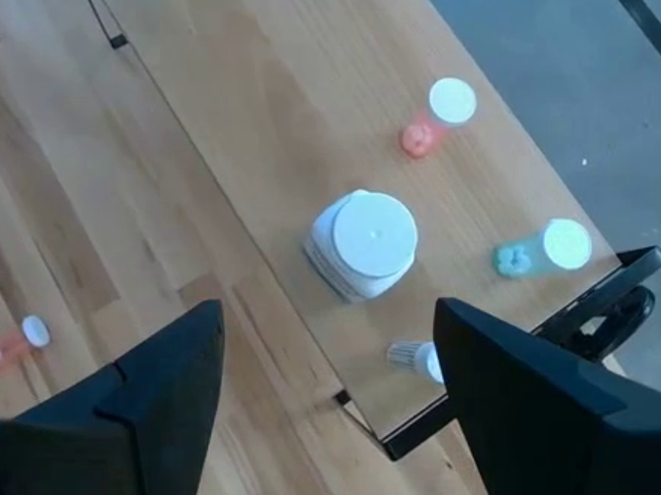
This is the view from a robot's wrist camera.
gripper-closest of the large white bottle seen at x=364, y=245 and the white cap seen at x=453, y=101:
the large white bottle
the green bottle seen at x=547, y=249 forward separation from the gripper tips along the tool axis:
137 mm
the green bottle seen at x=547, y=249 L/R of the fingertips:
right
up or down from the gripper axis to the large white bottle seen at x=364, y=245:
down
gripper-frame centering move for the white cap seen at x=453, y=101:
right 77 mm and up 31 mm
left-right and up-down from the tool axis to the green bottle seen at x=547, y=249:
right 121 mm and down 39 mm
